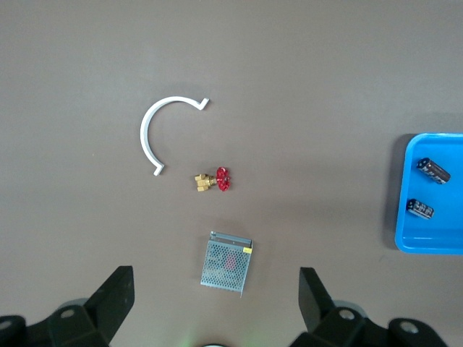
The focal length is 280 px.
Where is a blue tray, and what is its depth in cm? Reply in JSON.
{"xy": [438, 235], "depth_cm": 63.3}
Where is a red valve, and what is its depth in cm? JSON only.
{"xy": [222, 177], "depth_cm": 58.7}
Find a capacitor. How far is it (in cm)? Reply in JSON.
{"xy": [425, 165], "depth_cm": 58.8}
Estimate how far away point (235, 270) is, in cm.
63.2
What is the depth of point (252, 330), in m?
0.694
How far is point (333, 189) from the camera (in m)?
0.627
